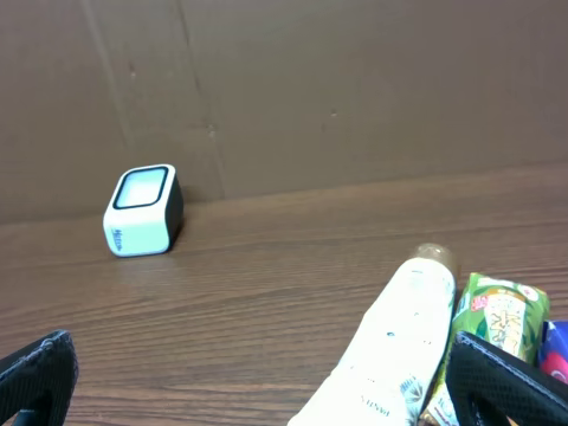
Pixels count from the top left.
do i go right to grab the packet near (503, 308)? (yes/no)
Yes
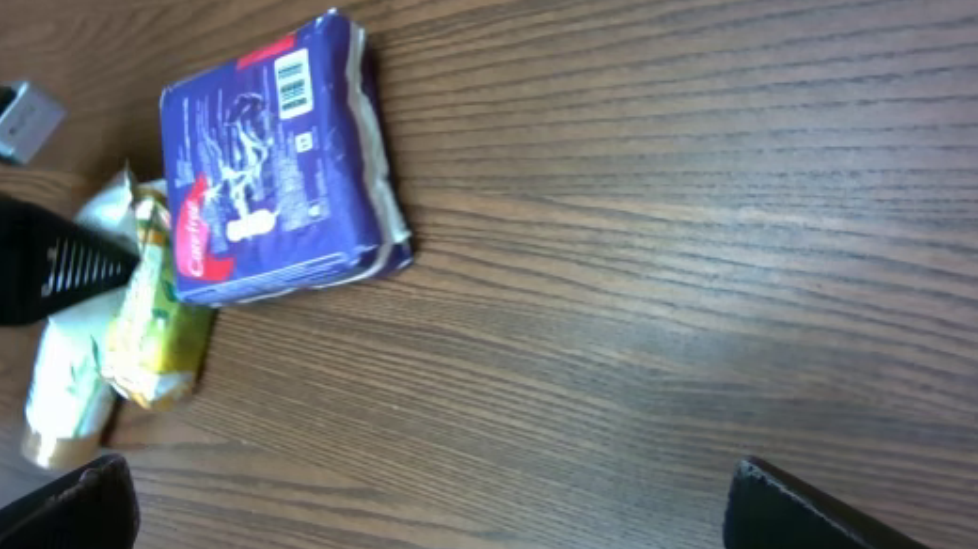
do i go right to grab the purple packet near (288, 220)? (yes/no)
No
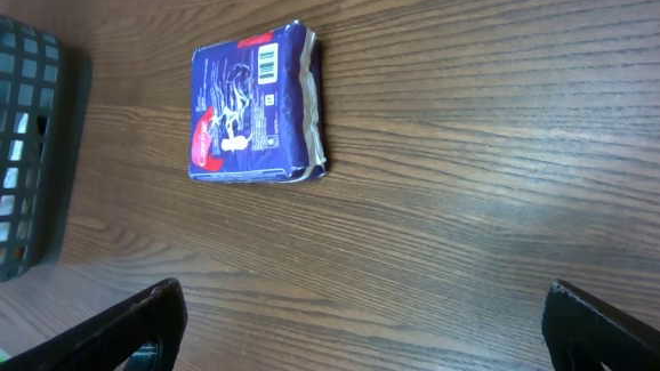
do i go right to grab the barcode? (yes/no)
No
